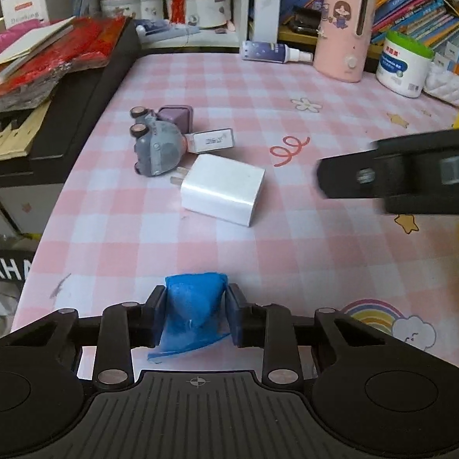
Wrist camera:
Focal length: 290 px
If the arm picks up objects in order from the left of the image to the right, which does it grab first, the grey toy car or the green lid? Answer in JSON.
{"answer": "the grey toy car"}
To carry something from the grey toy car over to the green lid, which direction in the camera image does the arm travel, left or right? Answer in JSON.
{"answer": "right"}
To slip past the pink humidifier without contact, should the gripper travel along the left or right part of the frame? Answer in JSON.
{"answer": "left"}
If a printer prints this photo starting from its top edge, which of the small blue wrapped packet located at (192, 308) or the spray bottle located at (272, 51) gets printed first? Answer in JSON.
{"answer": "the spray bottle"}
Which way, leftward or rightward in the camera's view, must the purple cube located at (175, 115) be slid to knock into the pink humidifier? Answer in JSON.
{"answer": "rightward"}
